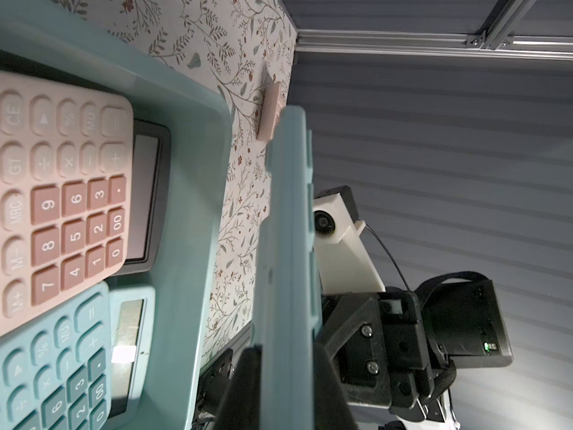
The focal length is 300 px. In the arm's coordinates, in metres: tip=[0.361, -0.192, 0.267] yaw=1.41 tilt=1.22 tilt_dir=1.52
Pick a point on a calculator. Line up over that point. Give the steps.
Calculator: at (20, 402)
Spot straight below the gripper: (1, 268)
Error right in the image ≈ -0.008 m (as if seen from straight overhead; perspective puts the point's pixel right of the landing spot)
Error up in the image ≈ -0.074 m
Image right, in the arm's axes = (cos(yaw), sin(yaw)) = (cos(1.41), sin(1.41)) = (0.160, 0.987)
Image up, in the arm's axes = (-sin(yaw), cos(yaw)) = (-0.987, 0.160)
Move = error right · image right + error up · image up = -0.008 · (0.160, 0.987) + (-0.074) · (-0.987, 0.160) = (0.072, -0.020) m
Target = tip + move = (0.361, -0.192) + (0.072, -0.020) = (0.433, -0.212) m
Distance to move = √(0.072² + (-0.020)²) = 0.075 m
Lined up before moving (within 0.02 m)? 0.075 ≥ 0.02, so no
